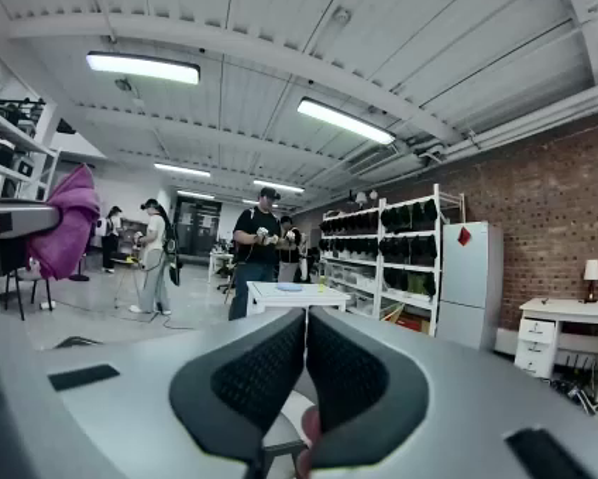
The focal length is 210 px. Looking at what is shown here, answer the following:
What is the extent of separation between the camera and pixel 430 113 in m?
2.01

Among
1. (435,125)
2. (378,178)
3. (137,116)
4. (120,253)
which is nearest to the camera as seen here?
(435,125)

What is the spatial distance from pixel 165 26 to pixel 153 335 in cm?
294.0

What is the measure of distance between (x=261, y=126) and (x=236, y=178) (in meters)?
2.24

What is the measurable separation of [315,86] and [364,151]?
5.444 feet

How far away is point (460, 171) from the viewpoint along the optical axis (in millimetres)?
2340

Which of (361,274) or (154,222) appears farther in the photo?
(361,274)

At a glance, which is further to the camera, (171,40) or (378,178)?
(378,178)

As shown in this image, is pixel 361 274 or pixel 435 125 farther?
pixel 361 274

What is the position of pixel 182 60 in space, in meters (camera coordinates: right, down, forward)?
(-1.241, -1.763, 1.579)

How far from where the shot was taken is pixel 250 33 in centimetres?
128.3

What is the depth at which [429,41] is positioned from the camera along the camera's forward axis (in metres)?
1.09

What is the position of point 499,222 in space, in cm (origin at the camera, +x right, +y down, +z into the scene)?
(231.0, -10.9, 187.6)

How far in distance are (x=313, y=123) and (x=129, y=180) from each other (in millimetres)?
4794

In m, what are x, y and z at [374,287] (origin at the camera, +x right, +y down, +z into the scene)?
(1.092, 0.724, 3.028)

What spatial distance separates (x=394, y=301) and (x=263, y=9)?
3.61 meters

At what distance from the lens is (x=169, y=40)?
1.15 metres

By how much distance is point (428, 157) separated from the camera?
264.7 centimetres

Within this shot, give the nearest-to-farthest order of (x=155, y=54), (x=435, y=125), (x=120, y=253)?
(x=155, y=54)
(x=435, y=125)
(x=120, y=253)

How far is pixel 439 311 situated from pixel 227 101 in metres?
3.56

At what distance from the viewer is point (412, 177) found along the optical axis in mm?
3165

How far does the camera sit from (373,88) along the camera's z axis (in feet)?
5.69

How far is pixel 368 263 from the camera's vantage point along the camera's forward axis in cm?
318.7
